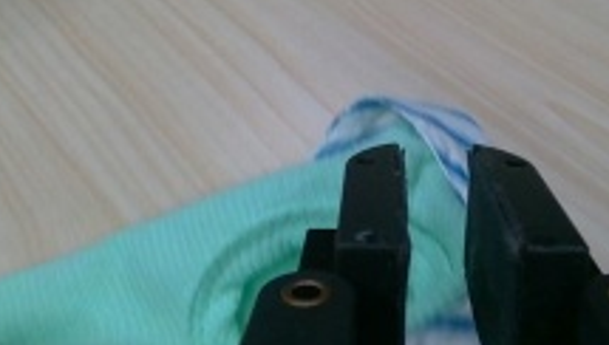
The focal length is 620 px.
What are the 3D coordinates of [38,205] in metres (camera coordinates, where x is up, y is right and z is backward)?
(-0.011, -0.088, -0.216)

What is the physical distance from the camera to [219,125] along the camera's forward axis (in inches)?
8.80

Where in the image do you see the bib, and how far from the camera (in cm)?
(126, 289), 19.0 cm

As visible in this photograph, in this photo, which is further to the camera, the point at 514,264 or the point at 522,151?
the point at 522,151

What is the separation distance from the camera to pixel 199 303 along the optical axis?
0.603 feet

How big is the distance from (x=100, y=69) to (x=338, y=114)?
0.10 m

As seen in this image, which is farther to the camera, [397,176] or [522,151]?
[522,151]

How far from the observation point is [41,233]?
21.0 centimetres

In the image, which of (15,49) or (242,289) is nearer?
(242,289)

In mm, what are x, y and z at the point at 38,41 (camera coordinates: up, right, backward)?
(53, -106, -259)

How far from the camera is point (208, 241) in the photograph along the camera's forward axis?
0.19 metres

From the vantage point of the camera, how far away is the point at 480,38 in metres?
0.23

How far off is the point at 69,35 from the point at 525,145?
185 millimetres

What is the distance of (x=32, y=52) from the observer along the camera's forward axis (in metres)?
0.26

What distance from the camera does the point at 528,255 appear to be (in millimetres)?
70

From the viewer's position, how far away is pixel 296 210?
191 mm

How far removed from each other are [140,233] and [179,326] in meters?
0.03

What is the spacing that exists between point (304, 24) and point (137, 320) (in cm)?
12.8
